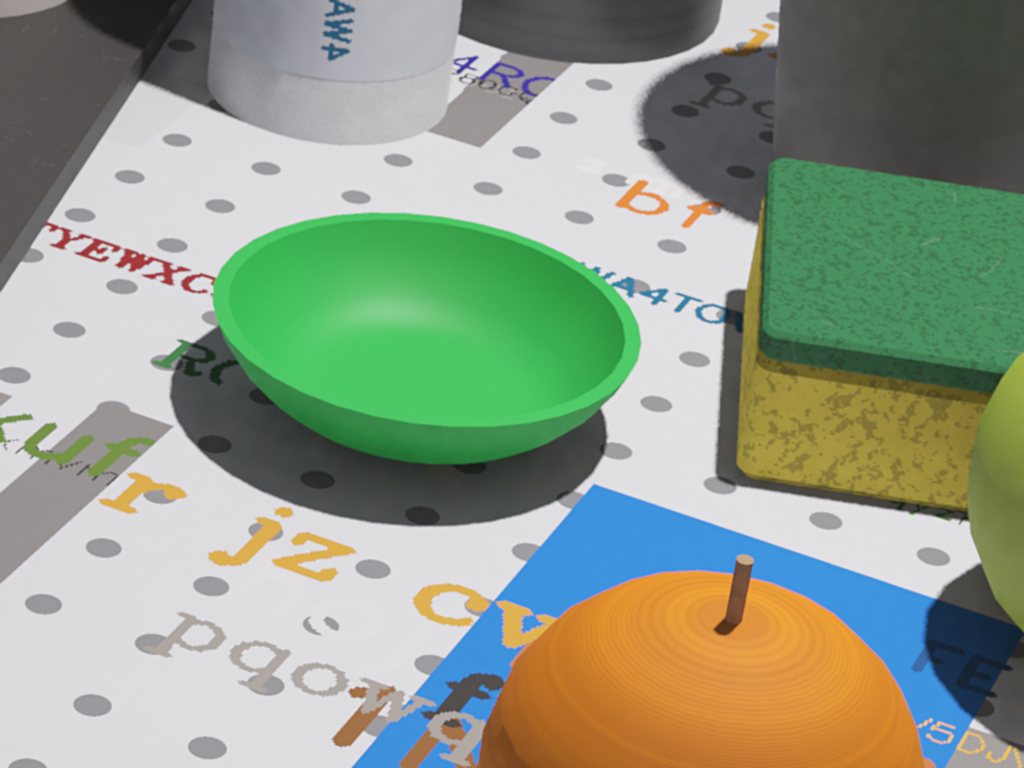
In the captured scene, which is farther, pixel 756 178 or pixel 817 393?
pixel 756 178

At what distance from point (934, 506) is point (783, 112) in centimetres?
12.2

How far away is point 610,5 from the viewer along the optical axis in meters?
0.814

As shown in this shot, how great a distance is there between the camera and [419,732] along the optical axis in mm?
590

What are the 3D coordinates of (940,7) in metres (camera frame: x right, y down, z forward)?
(0.084, -0.074, 0.721)

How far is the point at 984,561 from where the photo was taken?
618mm

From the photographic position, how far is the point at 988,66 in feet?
2.387

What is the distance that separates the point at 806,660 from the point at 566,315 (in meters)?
0.184

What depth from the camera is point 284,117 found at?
30.21 inches

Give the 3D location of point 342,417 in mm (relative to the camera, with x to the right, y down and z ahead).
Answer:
(-30, 6, 639)

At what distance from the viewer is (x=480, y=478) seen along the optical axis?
0.661m

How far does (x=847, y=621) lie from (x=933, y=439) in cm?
4.6

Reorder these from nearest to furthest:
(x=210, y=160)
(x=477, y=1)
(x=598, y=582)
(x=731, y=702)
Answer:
(x=731, y=702)
(x=598, y=582)
(x=210, y=160)
(x=477, y=1)

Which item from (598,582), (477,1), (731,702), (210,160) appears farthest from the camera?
(477,1)

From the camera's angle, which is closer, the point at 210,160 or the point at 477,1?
the point at 210,160

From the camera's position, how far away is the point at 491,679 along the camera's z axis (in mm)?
606

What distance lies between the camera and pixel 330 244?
0.695 meters

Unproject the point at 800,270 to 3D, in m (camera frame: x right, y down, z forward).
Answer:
(0.053, -0.021, 0.678)

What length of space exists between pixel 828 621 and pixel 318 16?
26.5 cm

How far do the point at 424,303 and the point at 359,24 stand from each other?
83 mm

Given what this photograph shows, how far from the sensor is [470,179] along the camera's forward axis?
76.3 centimetres

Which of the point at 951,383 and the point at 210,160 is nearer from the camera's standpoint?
the point at 951,383

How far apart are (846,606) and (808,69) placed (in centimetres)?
14.9
